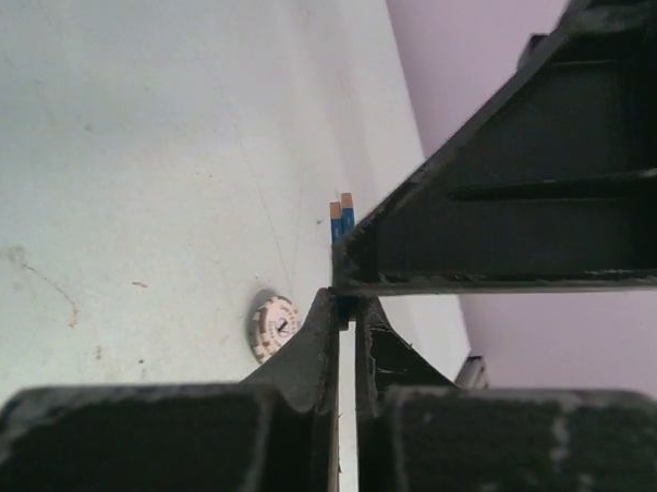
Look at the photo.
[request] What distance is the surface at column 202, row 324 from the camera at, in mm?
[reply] Looks like 259 mm.
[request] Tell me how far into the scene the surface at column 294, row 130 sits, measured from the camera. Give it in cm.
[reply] That's 38.7 cm.
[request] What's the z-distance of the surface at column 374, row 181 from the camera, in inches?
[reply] Roughly 20.2 in from the viewpoint.
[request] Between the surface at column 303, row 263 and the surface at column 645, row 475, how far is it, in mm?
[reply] They're about 332 mm apart.
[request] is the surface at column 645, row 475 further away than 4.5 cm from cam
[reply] No.
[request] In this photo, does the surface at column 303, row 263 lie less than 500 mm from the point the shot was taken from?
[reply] Yes.
